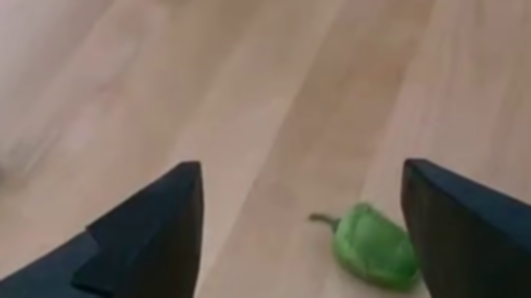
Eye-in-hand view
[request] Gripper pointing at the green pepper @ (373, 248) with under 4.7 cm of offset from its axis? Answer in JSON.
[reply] {"value": false}
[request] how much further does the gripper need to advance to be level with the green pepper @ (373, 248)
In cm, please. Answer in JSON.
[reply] {"value_cm": 7.2}
